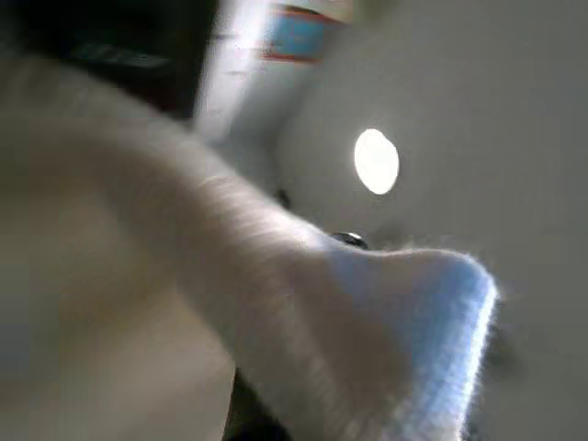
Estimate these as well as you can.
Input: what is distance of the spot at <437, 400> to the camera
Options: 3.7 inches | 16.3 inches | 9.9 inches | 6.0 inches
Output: 3.7 inches
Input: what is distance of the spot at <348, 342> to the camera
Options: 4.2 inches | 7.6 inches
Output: 4.2 inches
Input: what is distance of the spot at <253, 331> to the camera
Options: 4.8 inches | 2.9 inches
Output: 4.8 inches
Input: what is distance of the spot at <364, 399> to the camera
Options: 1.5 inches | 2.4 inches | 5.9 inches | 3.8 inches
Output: 3.8 inches
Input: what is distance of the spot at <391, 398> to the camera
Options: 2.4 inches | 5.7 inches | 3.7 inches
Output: 3.7 inches
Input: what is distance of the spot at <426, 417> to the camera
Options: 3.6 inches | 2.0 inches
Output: 3.6 inches
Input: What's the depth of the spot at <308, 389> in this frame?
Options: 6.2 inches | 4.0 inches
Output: 4.0 inches
